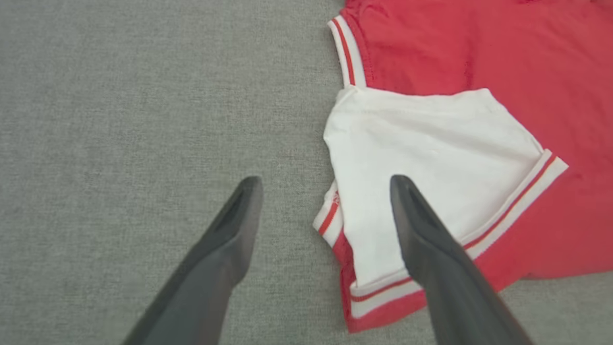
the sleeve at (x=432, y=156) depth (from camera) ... 7.3 in.
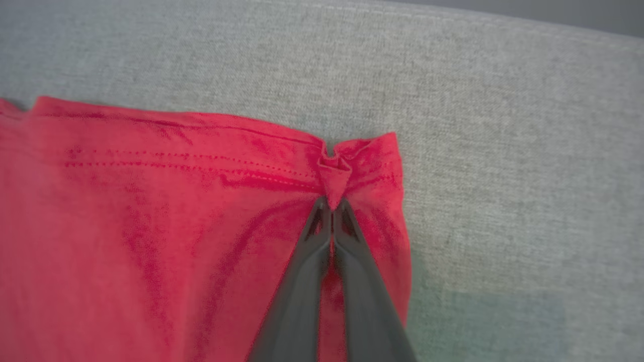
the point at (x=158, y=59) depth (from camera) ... 5.6 in.
